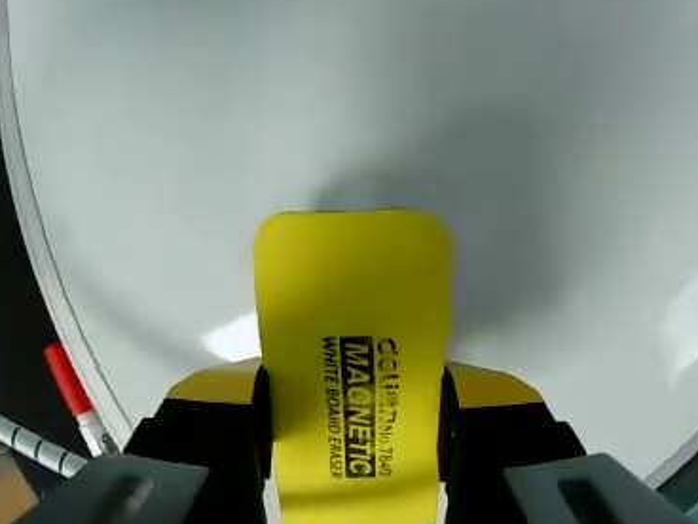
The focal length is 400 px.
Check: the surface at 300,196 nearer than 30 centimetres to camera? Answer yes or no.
yes

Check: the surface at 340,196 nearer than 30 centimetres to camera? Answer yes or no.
yes

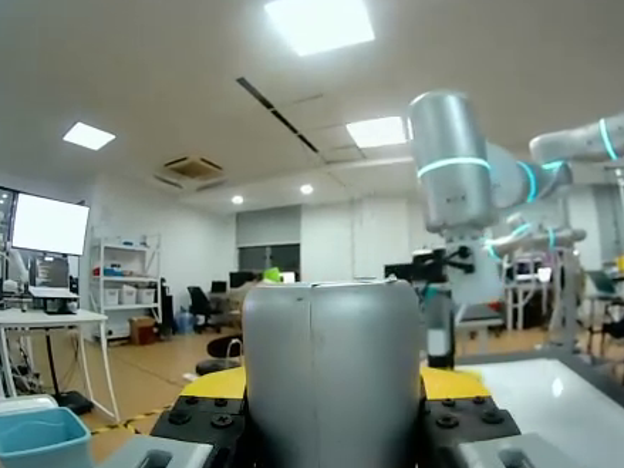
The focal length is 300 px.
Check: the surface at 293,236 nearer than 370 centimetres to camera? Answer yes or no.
no

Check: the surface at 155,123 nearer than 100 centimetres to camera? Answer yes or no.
no

